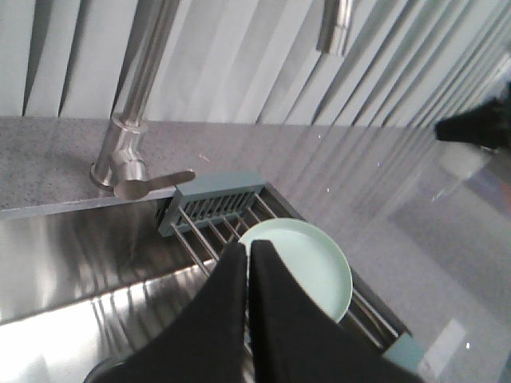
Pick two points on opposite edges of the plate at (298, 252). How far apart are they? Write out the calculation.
Real span ≈ 17.0 cm
Edge pixels: (260, 223), (352, 293)
Apparent span = √((352 - 260)² + (293 - 223)²) = 116 px
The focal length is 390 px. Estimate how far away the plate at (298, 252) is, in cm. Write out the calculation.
Depth = focal length × real span / apparent span = 390 × 17.0 / 116 = 57.2 cm
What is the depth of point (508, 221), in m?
1.172
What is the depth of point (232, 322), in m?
0.075
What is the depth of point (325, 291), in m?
0.589
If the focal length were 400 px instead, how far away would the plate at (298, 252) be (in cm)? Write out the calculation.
Depth = focal length × real span / apparent span = 400 × 17.0 / 116 = 58.6 cm
